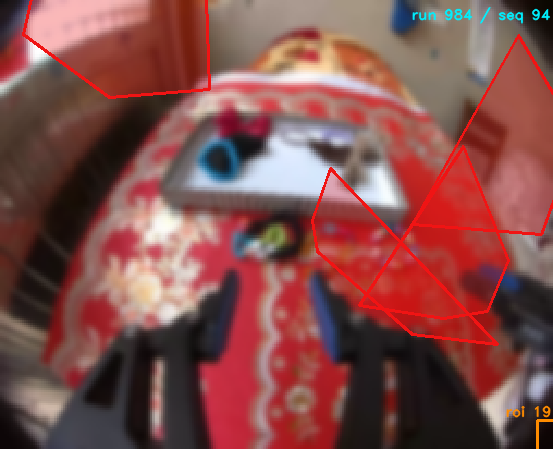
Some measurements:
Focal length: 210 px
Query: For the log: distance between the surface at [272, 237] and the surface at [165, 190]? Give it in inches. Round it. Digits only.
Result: 6
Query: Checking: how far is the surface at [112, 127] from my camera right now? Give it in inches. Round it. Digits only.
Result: 15
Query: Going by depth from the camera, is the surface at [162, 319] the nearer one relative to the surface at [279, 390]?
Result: No.
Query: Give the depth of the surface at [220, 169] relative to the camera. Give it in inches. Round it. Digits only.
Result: 12
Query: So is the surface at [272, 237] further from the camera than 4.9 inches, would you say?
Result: Yes.
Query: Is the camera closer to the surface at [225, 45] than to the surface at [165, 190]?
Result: No.
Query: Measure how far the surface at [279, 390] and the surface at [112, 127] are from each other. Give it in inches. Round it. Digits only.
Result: 24
